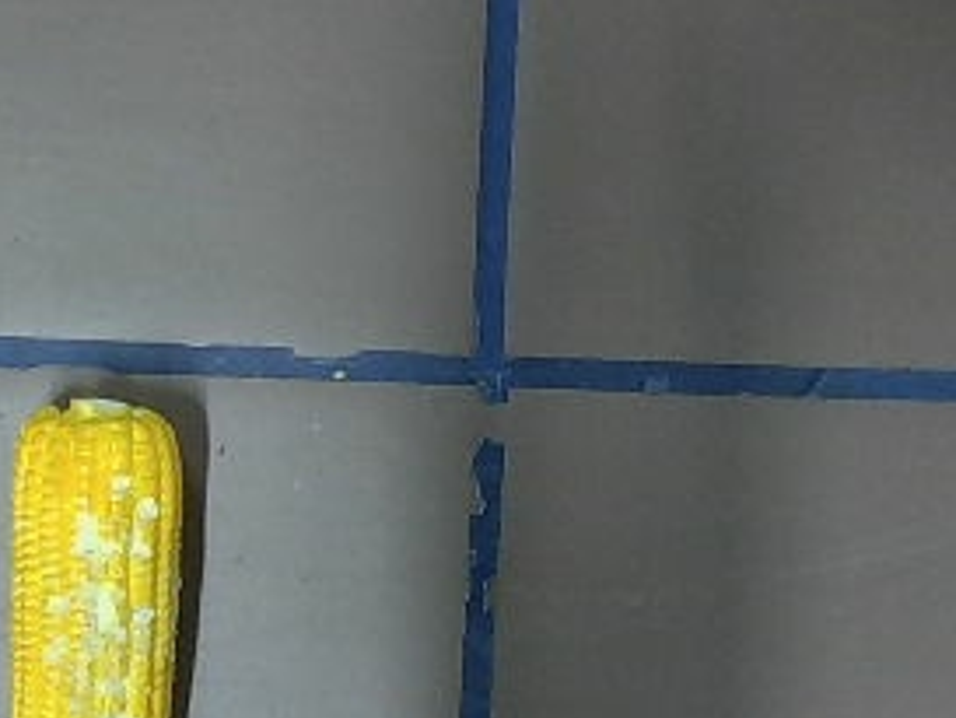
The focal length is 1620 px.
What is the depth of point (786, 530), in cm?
51.8
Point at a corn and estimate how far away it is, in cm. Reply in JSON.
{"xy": [96, 467], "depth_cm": 47.5}
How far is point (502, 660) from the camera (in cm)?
52.5
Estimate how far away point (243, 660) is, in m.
0.527
